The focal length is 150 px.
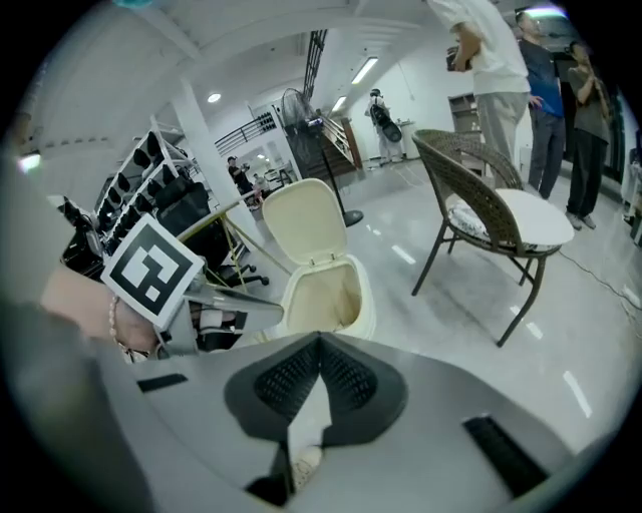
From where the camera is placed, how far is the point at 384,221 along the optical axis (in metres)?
1.34

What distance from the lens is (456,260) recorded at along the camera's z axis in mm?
706

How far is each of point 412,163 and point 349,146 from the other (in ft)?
5.75

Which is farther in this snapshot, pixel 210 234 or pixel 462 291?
pixel 210 234

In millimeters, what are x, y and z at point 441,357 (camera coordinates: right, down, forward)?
(430, 380, 404)

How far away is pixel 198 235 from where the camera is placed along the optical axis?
3.218 feet

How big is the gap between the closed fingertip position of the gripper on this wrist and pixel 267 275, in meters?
1.28

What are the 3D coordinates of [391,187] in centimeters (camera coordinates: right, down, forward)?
(94.5, -93.9, 192.9)

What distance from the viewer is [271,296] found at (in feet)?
3.40

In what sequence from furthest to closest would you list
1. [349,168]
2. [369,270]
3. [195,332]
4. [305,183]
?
[349,168], [369,270], [305,183], [195,332]

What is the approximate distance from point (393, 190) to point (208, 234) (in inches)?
88.97

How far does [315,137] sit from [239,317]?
59.43 inches

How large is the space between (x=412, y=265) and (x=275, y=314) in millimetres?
863

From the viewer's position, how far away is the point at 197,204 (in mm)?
938

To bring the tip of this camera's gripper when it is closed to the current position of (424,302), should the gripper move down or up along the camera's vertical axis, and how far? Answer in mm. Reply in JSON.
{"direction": "down", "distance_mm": 172}

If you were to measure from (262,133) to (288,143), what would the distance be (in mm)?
2380

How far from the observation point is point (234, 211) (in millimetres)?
1617

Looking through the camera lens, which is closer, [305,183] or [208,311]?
[208,311]

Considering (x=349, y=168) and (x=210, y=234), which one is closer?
(x=210, y=234)

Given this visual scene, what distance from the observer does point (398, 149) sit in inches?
99.76

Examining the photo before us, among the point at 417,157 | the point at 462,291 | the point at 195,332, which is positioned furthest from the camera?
the point at 417,157

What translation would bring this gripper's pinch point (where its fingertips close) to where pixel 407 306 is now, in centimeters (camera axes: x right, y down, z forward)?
(39.5, 19.1, 52.7)

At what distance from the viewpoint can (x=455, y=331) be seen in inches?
17.69

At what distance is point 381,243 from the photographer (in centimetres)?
108.9

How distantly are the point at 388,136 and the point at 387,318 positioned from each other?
3.18 metres

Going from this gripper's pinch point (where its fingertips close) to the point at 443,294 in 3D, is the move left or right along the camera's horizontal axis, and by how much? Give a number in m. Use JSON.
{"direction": "right", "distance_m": 0.574}

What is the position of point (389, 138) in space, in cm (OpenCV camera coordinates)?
(123.5, -220.4, 232.6)
